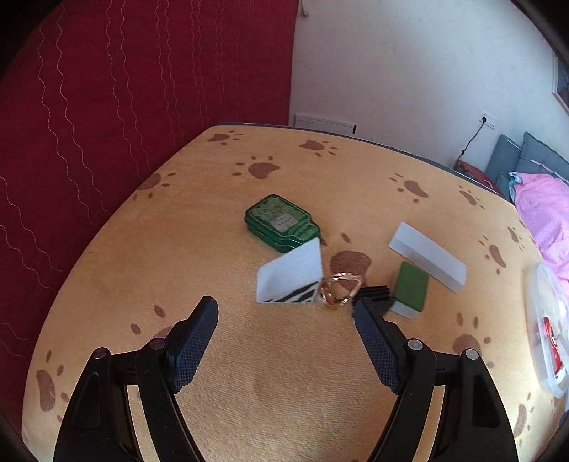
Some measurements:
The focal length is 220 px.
Operator: Please estimate how far the white block at pixel (427, 256) lies from the green tin at pixel (281, 224). Measure in inches. Use a full sentence.
Robot: The segment joining the white block at pixel (427, 256) and the green tin at pixel (281, 224) has a length of 5.5 inches.
Operator: is the green-topped block at pixel (411, 293) behind the white block at pixel (427, 256) depth-wise
Robot: Nope
Operator: In terms of distance to the camera, which is greater: the orange paw-print cloth at pixel (285, 384) or the point at (256, 80)? Use a full sentence.
Robot: Of the two, the orange paw-print cloth at pixel (285, 384) and the point at (256, 80), the farther is the point at (256, 80).
Operator: Is the green tin at pixel (281, 224) set back farther from the camera than the point at (291, 145)?
Robot: Nope
Operator: Give me the direct distance from the green-topped block at pixel (411, 293) to the orange paw-print cloth at pixel (285, 384). Measure in inches. Use a full sentence.
Robot: The distance of the green-topped block at pixel (411, 293) from the orange paw-print cloth at pixel (285, 384) is about 4.4 inches.
Operator: Need depth of the point at (302, 343) from the camera. Measure in inches. Use a full sentence.
Robot: The point at (302, 343) lies at roughly 5.4 inches from the camera.
Operator: how far is it the point at (127, 180) to the point at (302, 343)
Measure in inches. Use a full sentence.
Robot: From the point at (127, 180) to the point at (302, 343) it is 11.3 inches.
Operator: What's the camera depth reading for the point at (226, 248), in inches? Use a full sentence.
Robot: Seen from the camera, the point at (226, 248) lies at a depth of 7.4 inches.
